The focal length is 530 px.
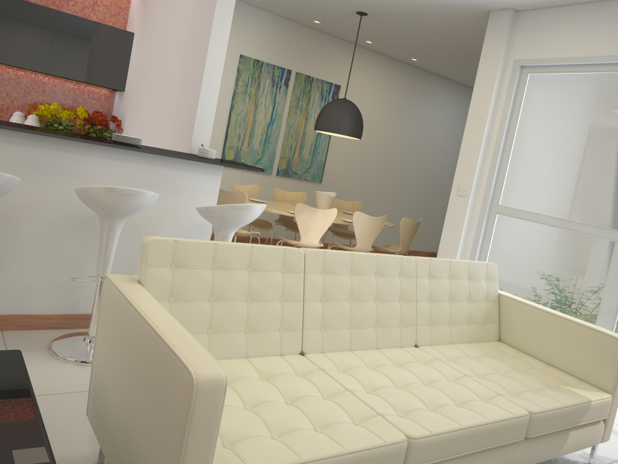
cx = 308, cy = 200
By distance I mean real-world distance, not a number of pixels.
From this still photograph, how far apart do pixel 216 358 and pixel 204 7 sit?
3157 mm

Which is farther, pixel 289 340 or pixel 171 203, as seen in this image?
pixel 171 203

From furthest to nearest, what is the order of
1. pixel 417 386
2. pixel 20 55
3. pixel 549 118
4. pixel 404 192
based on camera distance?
pixel 404 192, pixel 20 55, pixel 549 118, pixel 417 386

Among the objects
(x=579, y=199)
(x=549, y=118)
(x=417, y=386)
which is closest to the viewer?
(x=417, y=386)

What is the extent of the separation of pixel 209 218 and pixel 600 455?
2.71m

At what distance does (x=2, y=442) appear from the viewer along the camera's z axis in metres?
1.49

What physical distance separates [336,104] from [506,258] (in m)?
2.61

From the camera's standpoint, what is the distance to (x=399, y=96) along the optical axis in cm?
881

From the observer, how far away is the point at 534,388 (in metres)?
2.74

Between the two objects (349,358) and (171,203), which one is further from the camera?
(171,203)

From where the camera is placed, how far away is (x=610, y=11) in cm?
457

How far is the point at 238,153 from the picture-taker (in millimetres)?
7315

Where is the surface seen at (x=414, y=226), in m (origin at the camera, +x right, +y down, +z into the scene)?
(1.28, 0.31, 6.47)

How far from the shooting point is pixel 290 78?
24.9 feet

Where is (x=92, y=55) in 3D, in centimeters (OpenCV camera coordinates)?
(-234, -156, 575)

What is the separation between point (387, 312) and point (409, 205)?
6.67 m

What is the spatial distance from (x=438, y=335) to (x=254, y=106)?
16.2ft

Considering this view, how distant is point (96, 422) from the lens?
6.70 feet

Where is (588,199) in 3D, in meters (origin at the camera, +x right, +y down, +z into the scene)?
(2.41, -0.01, 4.60)

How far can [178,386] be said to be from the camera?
1.49m

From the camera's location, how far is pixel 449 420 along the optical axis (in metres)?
2.15

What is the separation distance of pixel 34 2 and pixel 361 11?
11.9 feet

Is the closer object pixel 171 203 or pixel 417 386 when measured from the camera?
pixel 417 386
